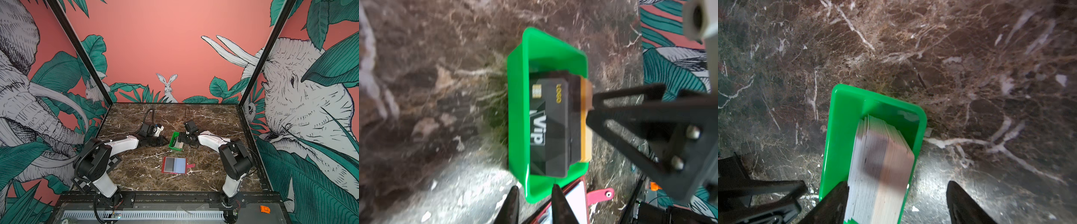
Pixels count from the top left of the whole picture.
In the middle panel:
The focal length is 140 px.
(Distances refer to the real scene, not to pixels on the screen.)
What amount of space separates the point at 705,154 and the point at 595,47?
0.735 feet

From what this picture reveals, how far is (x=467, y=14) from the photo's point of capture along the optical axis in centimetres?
11.8

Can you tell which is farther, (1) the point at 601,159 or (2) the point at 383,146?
(1) the point at 601,159

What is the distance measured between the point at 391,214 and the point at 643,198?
1.965ft

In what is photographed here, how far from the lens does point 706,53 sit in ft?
1.48

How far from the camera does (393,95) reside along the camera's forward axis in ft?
0.29

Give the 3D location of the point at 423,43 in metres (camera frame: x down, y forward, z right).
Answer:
(-0.045, 0.099, -0.081)

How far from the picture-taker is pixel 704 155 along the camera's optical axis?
0.09 metres

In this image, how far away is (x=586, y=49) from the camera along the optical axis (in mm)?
249

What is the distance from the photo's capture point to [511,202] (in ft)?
0.25

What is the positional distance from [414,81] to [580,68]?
0.16 m

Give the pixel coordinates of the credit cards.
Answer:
(547, 130)

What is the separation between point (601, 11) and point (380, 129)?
0.36 m

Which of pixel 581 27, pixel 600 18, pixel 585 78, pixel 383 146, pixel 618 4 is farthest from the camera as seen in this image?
pixel 618 4

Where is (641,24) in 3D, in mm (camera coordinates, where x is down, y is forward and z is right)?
(-300, 537, 376)

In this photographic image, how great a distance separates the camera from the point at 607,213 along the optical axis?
31.4 centimetres

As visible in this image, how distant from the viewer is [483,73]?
0.13 metres

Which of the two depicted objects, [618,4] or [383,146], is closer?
[383,146]
